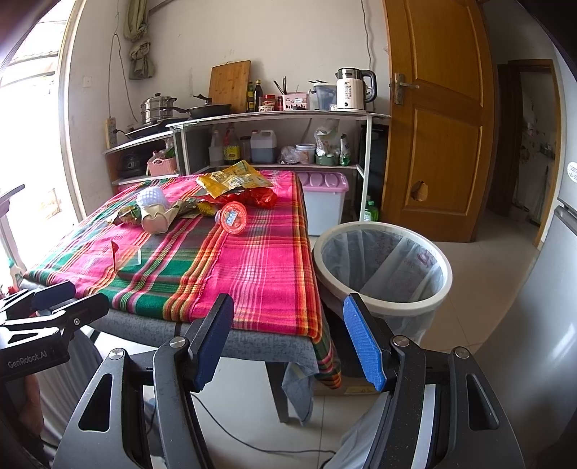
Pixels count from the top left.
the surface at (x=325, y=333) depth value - 19.9cm
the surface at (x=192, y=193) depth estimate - 51.1cm
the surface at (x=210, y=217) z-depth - 38.2cm
